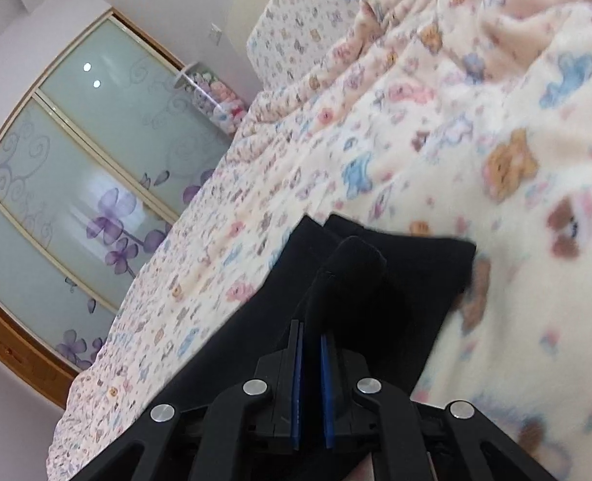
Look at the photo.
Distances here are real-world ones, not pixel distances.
distance between the point at x=283, y=37 and the point at x=465, y=170	82 cm
distance between the point at x=287, y=18 and the point at x=503, y=119	78 cm
distance between the point at x=150, y=122 and the point at x=336, y=360	230 cm
nearer the camera, the point at x=465, y=170 or the point at x=274, y=449	the point at x=274, y=449
lens-to-point at x=150, y=122 distance	190 cm
